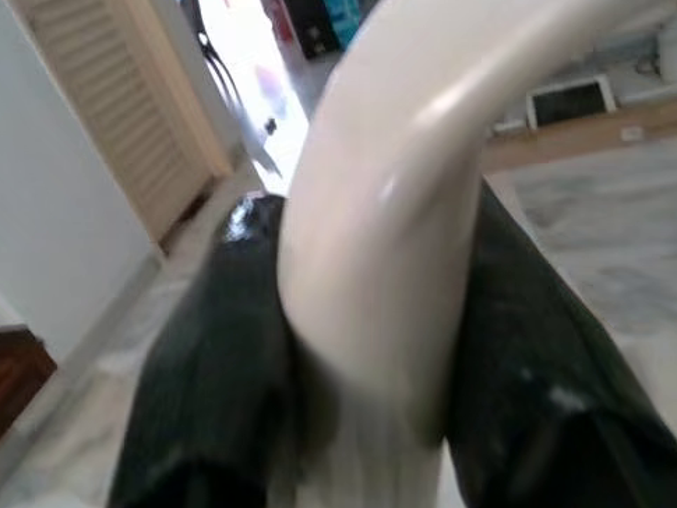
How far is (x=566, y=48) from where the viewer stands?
6.6 centimetres

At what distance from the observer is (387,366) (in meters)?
0.063

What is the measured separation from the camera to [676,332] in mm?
990

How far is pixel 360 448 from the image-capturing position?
0.070m

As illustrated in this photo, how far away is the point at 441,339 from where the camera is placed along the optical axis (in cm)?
6.3

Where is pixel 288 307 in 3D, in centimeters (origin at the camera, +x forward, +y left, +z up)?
(6.1, 0.5, -0.6)

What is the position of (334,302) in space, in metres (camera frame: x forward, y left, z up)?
(0.058, 0.000, -0.005)

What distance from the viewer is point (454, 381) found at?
68mm

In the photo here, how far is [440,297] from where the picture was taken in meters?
0.060

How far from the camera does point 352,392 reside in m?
0.065

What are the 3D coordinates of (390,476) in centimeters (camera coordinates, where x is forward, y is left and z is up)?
(7.4, -0.7, -2.8)

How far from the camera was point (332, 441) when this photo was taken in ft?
0.227
